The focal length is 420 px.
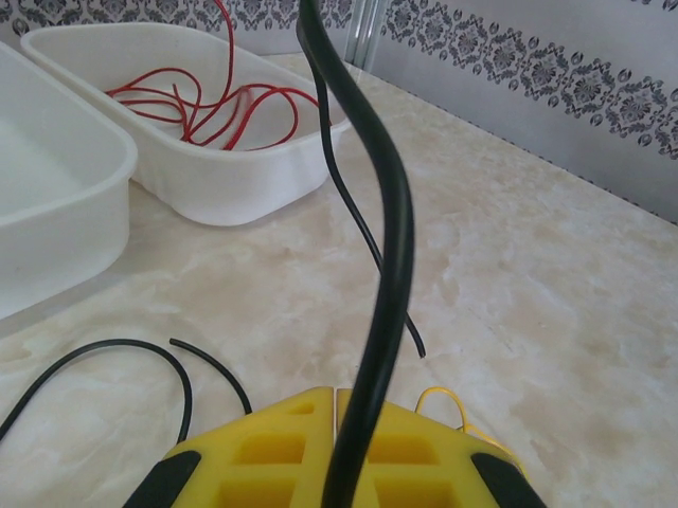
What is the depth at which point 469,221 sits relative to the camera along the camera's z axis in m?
0.360

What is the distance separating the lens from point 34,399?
0.582 ft

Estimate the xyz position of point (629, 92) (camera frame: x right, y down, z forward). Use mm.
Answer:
(358, -198, 494)

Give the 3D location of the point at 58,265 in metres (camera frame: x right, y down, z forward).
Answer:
(-0.131, 0.004, 0.198)

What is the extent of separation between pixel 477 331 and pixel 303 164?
15.9 cm

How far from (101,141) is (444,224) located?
10.08 inches

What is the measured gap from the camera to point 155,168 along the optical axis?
0.859 feet

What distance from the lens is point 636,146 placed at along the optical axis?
1.669 ft

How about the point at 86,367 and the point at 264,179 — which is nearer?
the point at 86,367

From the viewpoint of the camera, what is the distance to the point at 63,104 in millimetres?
256

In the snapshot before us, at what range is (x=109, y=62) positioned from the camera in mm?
377

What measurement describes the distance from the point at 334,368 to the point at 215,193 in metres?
0.127

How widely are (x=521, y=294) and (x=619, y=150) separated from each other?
14.11 inches

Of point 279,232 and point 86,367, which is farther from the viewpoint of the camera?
point 279,232

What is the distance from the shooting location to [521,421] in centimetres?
21.7

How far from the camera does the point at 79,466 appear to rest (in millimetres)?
162

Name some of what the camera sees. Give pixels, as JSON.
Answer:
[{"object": "black cable", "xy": [386, 264]}]

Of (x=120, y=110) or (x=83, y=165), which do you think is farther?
(x=83, y=165)
